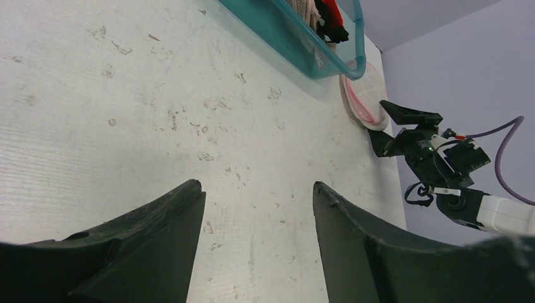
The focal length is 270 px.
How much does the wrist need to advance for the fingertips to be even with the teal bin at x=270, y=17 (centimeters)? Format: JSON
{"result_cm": 34.2}
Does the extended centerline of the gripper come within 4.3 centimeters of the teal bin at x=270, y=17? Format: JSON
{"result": false}
